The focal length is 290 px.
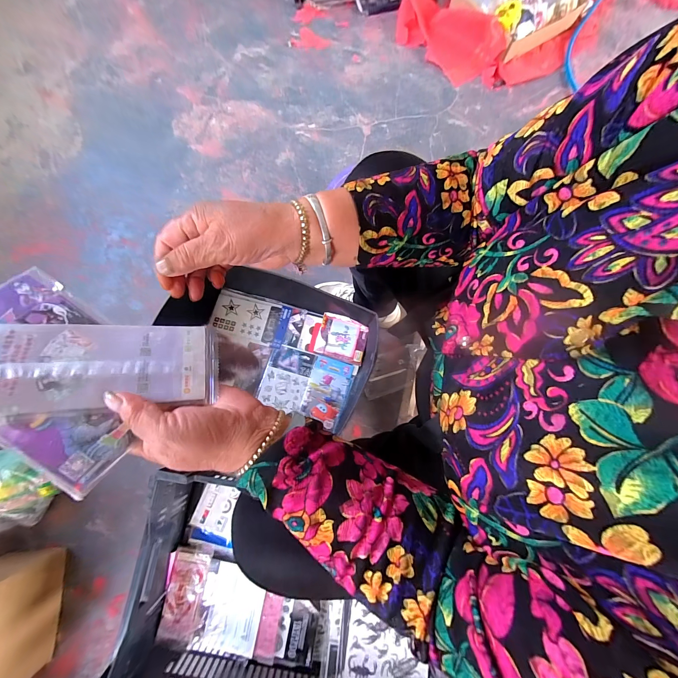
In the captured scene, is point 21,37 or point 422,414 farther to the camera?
point 21,37

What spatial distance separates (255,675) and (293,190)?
114.6cm

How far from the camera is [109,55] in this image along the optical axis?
102.3 cm

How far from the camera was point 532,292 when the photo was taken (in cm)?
19.9

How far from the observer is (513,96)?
3.113 feet

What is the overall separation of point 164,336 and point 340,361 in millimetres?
503

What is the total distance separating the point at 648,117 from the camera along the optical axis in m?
0.15

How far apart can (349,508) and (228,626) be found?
0.66 m

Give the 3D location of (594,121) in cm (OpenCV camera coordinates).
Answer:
(15.8, -13.4, 17.9)

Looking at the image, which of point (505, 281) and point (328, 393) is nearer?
point (505, 281)

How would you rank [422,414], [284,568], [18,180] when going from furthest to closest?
[18,180], [422,414], [284,568]

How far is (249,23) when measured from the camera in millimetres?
1024

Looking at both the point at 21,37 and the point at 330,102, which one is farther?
the point at 21,37

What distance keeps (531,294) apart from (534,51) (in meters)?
1.30

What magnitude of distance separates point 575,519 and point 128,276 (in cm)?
100.0

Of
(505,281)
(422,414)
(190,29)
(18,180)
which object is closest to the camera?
(505,281)

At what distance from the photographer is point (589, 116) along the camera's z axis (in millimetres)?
182

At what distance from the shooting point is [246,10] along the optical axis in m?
1.04

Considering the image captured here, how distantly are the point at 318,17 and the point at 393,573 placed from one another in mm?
1529

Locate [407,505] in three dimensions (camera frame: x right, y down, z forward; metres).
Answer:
(0.056, 0.136, 0.237)

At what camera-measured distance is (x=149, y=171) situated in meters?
0.94

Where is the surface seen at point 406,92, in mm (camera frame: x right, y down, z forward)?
(219, -800, 946)

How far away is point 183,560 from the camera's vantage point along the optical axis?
0.63 metres
